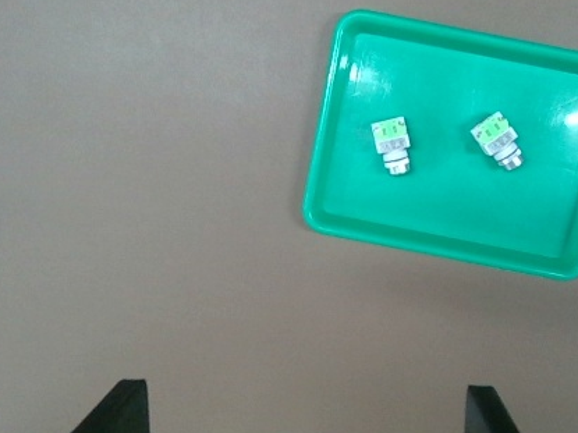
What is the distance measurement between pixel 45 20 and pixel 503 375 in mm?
698

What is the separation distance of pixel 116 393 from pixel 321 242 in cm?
51.6

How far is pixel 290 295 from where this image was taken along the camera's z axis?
673 mm

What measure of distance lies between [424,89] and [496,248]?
20.6cm

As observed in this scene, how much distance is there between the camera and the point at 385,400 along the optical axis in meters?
0.68

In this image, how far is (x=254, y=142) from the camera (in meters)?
0.65

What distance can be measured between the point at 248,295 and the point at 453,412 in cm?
30.0

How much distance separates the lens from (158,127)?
2.157ft

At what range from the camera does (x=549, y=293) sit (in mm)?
627

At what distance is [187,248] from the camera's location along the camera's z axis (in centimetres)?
68.0

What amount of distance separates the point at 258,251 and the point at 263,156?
11.6 centimetres

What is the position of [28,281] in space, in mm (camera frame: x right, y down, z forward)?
(-329, 83, 717)

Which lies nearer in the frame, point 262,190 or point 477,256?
point 477,256

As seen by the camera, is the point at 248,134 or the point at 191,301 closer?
the point at 248,134

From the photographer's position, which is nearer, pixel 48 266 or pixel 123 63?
pixel 123 63

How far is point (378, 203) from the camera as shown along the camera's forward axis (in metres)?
0.64

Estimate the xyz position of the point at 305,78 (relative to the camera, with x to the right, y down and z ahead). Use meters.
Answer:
(0.020, -0.159, 0.623)

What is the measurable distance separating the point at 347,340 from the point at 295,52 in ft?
1.16

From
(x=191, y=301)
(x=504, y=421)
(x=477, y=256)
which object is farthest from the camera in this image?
(x=191, y=301)

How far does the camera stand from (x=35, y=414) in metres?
0.75

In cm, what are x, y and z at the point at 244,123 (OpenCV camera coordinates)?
(-5.1, -11.0, 64.2)

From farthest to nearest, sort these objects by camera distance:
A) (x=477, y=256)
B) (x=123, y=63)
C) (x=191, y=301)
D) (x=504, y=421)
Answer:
(x=191, y=301) → (x=123, y=63) → (x=477, y=256) → (x=504, y=421)

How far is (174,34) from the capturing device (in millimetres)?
635
